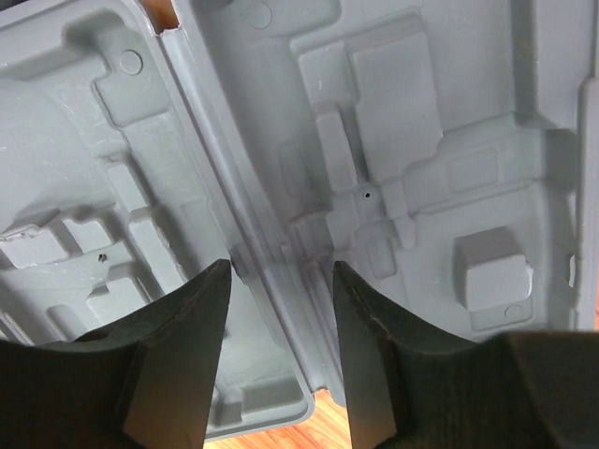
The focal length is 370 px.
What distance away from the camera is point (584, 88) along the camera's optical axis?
12.3 centimetres

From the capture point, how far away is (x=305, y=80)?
128 mm

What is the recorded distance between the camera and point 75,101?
5.52 inches

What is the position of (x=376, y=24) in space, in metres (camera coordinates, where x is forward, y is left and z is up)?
(0.120, -0.026, 0.065)

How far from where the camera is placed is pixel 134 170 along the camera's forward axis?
0.150 metres

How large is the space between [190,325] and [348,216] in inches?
3.28

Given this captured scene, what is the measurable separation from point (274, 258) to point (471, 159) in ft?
0.295

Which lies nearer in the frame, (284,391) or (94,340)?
(94,340)

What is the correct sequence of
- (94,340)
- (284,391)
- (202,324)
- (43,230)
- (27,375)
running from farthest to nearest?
(284,391), (43,230), (202,324), (94,340), (27,375)

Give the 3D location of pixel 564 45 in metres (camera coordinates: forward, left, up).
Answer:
(0.118, -0.088, 0.058)

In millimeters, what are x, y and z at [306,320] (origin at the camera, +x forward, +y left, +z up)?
(165, -4, -44)

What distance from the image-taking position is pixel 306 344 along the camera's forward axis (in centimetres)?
17.2

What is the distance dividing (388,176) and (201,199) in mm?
79

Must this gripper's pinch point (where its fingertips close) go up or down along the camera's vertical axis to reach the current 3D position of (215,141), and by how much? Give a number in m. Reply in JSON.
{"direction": "up", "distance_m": 0.048}

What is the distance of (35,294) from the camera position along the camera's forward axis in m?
0.174

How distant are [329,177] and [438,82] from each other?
51 millimetres

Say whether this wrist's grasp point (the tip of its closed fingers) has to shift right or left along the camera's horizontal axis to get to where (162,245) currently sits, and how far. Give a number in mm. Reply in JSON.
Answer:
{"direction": "left", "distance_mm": 51}

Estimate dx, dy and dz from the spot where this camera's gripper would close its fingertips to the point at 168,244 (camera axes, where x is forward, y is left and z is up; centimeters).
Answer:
(0.8, 4.9, 1.0)

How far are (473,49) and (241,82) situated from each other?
82 mm

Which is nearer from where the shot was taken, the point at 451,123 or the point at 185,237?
the point at 451,123

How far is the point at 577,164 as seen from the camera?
0.136 meters

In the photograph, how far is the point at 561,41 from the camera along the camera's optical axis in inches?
4.63

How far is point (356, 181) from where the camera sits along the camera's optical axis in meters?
0.140

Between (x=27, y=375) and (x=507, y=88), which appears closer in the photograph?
(x=27, y=375)

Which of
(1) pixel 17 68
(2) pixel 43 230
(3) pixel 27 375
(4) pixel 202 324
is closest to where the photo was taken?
(3) pixel 27 375

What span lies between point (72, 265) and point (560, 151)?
210mm

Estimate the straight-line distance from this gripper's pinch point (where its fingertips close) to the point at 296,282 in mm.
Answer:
10
